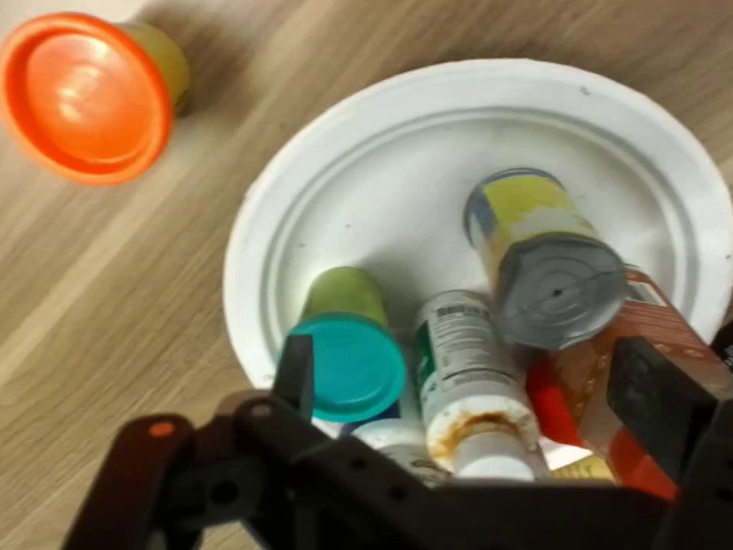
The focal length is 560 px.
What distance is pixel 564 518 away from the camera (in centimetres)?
8.9

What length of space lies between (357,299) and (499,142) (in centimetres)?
8.5

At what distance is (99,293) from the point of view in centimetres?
26.6

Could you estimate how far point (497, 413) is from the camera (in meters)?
0.20

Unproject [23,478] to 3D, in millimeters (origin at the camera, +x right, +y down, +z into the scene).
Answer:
(-205, 122, 331)

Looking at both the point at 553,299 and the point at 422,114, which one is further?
the point at 422,114

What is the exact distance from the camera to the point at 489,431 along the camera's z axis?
20.0 centimetres

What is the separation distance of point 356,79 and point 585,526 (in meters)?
0.18

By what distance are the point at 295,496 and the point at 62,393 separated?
25.3 cm

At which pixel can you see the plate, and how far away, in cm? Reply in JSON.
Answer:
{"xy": [478, 88], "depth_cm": 19.8}

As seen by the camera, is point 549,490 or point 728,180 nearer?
point 549,490

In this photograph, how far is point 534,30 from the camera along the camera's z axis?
208 mm

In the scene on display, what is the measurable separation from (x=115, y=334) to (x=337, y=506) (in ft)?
0.74

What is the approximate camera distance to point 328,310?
22.0 cm

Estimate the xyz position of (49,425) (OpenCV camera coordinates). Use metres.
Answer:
(-0.177, 0.084, 0.309)

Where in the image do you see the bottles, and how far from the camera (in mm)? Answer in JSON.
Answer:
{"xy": [466, 354], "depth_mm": 223}

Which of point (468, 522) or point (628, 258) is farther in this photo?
point (628, 258)

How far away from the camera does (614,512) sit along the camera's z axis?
9.0 cm

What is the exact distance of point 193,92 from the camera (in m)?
0.22
